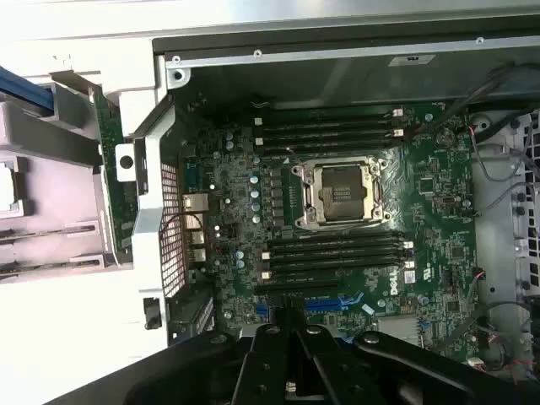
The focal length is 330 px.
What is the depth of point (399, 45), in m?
0.205
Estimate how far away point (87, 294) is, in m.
0.370
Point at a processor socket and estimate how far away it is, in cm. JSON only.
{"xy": [342, 196], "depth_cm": 35.2}
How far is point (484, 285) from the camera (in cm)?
36.1
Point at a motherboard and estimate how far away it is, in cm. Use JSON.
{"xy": [329, 208], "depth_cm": 35.2}
